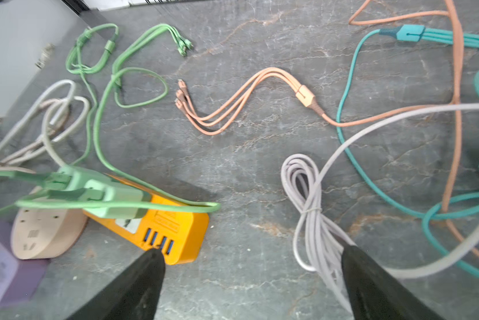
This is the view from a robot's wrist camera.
Measured horizontally, which is nearer the left border of the photo: the orange power strip seen at (178, 228) or the round beige socket seen at (47, 234)?
[a] the orange power strip
[b] the round beige socket
b
Suppose the orange power strip seen at (178, 228) was accidentally set down in the round beige socket seen at (47, 234)'s spot. To return it, should it go right or left in this view?
[a] left
[b] right
b
